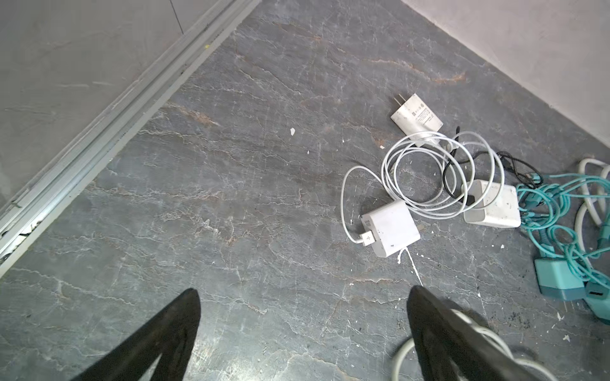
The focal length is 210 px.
Which one is closer to the lens, the white square charger plug at 389,227 or the point at 436,173, in this image? Answer: the white square charger plug at 389,227
distance camera the point at 386,210
(in millimeters) Answer: 253 mm
In this picture, how far from the camera is the point at 422,366? (in millimeters) Answer: 83 mm
Quick one: depth of the point at 504,253? (in millimeters) Answer: 301 mm
Distance, the point at 532,116 to the white square charger plug at 389,227? (in millimeters) Answer: 369 mm
Work out how far the point at 532,116 is from the camera's viewpoint. (in millimeters) Answer: 380 mm
Between the point at 473,25 and the point at 157,207, which is nearer the lens? Answer: the point at 157,207
Compute the norm of the vector from the point at 504,253 to the point at 422,366. (in millimeters) Answer: 323 mm
